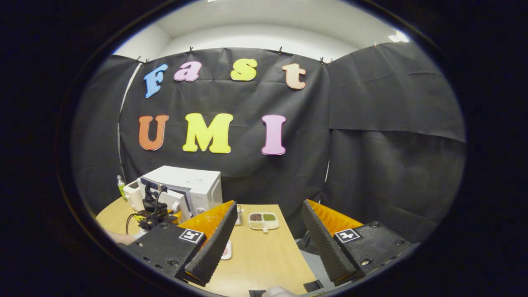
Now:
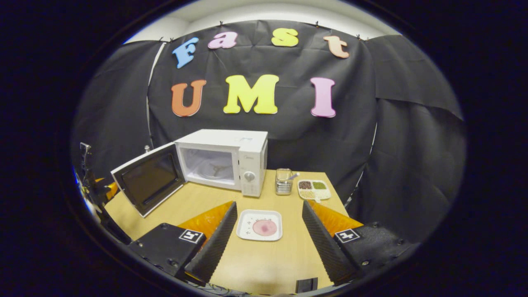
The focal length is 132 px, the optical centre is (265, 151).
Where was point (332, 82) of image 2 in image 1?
[283, 119]
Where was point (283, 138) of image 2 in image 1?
[236, 176]
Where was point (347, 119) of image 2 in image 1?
[299, 153]
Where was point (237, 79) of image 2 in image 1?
[195, 118]
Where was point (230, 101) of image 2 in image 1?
[189, 139]
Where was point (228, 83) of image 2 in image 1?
[187, 120]
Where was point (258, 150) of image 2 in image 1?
[205, 192]
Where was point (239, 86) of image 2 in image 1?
[197, 125]
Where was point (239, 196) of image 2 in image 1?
hidden
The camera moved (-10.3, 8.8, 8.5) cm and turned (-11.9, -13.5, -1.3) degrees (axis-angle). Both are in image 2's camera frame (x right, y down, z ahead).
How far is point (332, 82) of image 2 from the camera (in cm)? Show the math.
In image 1: (283, 119)
Lens distortion: too large to triangulate
Depth by eye ~ 64.6 cm
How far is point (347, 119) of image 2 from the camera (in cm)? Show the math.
In image 1: (299, 153)
Lens distortion: too large to triangulate
Depth by eye ~ 71.4 cm
